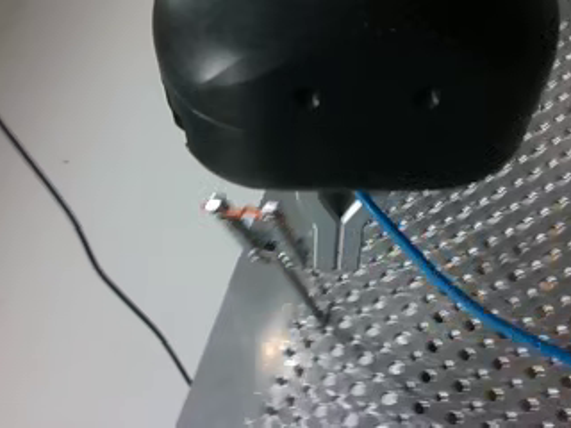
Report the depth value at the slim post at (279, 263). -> 285mm
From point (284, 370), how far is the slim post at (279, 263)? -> 112mm
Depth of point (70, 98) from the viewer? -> 1558mm
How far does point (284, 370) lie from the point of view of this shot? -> 364mm
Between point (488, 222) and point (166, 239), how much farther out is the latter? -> 866mm
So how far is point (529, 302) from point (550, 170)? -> 101mm
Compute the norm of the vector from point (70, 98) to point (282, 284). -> 1365mm
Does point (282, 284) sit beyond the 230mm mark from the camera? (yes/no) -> yes
